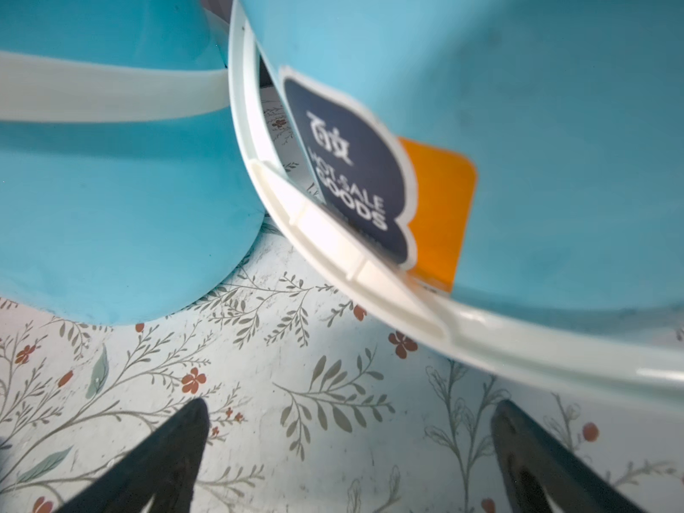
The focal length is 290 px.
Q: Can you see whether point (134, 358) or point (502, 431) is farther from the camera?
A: point (134, 358)
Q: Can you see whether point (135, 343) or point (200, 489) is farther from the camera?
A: point (135, 343)
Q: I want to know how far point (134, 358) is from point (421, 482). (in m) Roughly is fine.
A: 0.18
